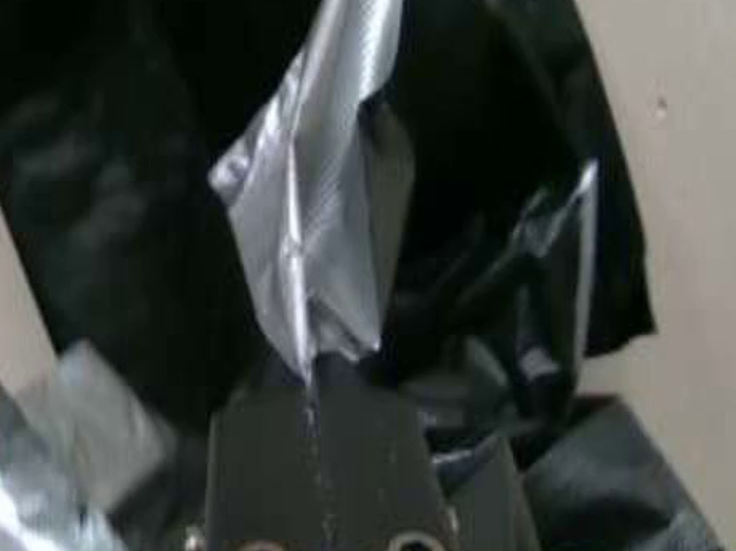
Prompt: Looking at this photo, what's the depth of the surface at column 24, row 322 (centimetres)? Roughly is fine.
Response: About 50 centimetres.

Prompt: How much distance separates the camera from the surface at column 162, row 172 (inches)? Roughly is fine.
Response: 16 inches or so.

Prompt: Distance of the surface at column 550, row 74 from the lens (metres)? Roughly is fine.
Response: It's 0.33 metres away.

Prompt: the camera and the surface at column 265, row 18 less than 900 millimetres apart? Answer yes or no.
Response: yes

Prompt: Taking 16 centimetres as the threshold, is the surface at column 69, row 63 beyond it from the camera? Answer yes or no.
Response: yes

